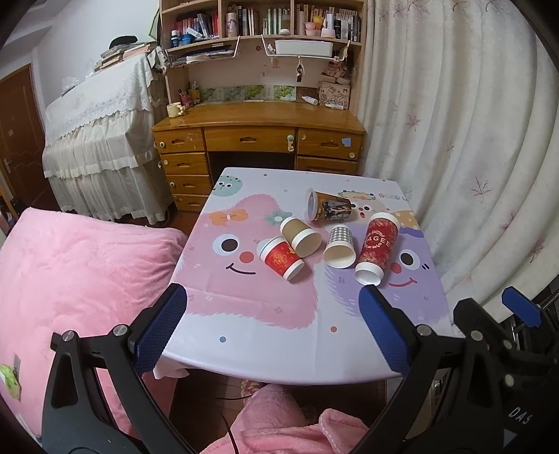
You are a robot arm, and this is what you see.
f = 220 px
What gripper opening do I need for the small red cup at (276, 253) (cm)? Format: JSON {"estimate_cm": 6.1}
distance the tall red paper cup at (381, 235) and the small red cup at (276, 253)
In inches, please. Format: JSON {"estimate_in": 9.8}
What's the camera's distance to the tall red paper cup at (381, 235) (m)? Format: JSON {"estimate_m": 0.461}
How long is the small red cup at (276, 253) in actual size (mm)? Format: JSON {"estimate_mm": 93}
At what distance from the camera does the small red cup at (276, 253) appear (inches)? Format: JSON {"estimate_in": 17.7}
